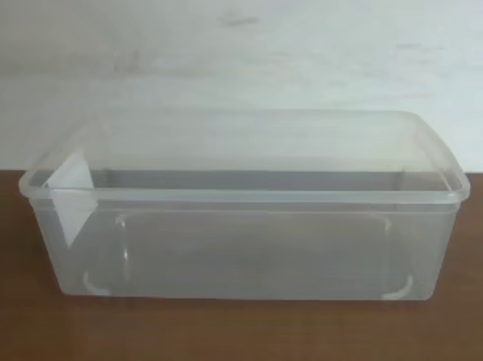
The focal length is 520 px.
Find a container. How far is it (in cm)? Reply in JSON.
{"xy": [201, 204], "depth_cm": 35.4}
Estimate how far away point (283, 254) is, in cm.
38.2
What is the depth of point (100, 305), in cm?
40.6
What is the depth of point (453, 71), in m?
0.57
